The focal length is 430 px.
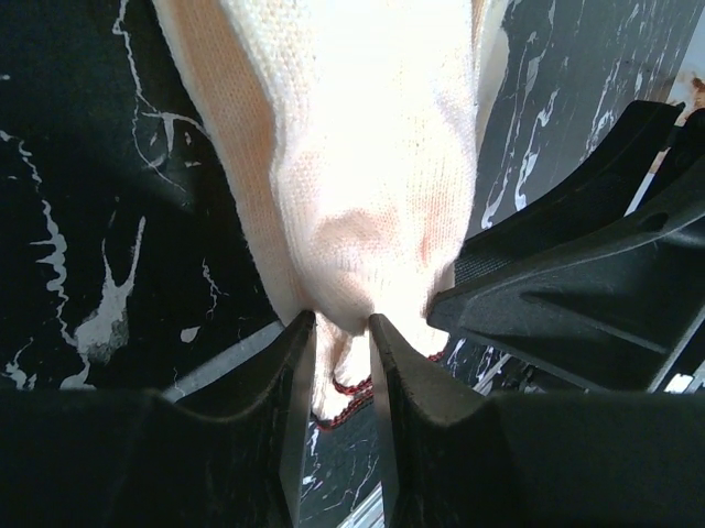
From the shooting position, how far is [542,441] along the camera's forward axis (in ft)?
0.103

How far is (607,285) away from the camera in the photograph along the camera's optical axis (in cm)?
15.2

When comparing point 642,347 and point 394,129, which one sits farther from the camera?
point 642,347

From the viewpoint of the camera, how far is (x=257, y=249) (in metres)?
0.125

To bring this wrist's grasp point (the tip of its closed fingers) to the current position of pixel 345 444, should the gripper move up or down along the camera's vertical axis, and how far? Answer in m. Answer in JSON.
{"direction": "down", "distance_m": 0.076}

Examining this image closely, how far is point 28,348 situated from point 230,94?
0.072 m

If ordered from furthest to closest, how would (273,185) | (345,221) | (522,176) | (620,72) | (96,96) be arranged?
(620,72), (522,176), (345,221), (273,185), (96,96)

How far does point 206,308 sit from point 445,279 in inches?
3.58

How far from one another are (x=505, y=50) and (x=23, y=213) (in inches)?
7.11

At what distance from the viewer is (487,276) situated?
6.33 inches

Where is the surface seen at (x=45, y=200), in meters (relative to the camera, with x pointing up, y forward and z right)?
(0.014, 0.086, -0.060)

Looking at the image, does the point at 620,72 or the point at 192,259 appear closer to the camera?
the point at 192,259

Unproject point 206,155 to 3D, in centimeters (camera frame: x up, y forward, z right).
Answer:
(2.8, 10.8, -3.4)

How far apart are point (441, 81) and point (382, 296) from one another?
71 millimetres

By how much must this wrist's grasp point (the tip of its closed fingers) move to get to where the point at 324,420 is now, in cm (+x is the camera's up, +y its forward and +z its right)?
(-4.8, 3.8, -0.8)

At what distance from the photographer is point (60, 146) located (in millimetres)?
84

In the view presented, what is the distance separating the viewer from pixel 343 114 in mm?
114

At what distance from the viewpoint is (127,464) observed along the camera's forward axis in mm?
31

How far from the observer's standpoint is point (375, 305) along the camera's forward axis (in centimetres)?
14.5

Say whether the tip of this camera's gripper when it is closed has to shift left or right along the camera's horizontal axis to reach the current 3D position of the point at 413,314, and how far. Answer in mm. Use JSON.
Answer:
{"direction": "right", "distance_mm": 27}

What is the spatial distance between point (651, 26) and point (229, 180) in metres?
0.406

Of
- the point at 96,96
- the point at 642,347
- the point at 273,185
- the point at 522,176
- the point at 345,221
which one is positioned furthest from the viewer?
the point at 522,176

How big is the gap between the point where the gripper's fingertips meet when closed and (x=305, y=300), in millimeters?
19

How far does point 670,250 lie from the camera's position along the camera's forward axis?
142mm

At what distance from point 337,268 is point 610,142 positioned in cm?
13.9

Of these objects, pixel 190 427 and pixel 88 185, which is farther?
pixel 88 185

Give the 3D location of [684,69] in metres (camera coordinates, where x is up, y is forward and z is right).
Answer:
(0.255, 0.549, 0.437)
